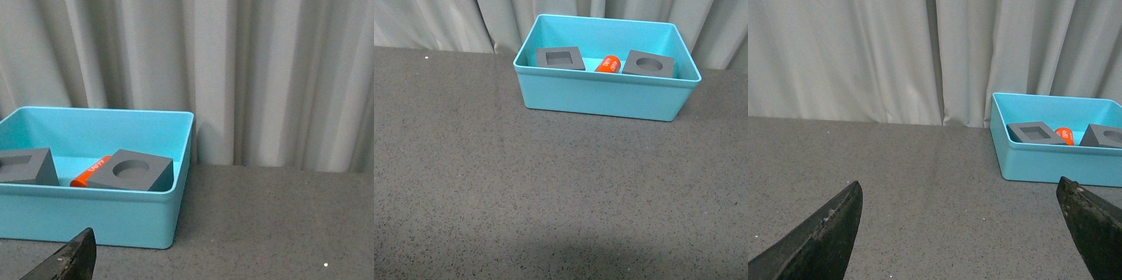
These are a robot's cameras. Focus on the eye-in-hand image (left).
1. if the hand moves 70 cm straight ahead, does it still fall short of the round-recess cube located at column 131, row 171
nope
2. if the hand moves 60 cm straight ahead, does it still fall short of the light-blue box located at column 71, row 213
nope
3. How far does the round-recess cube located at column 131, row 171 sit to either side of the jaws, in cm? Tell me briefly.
Just about 10.9 cm left.
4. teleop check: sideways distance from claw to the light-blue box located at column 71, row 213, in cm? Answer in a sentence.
It's 17.2 cm left.
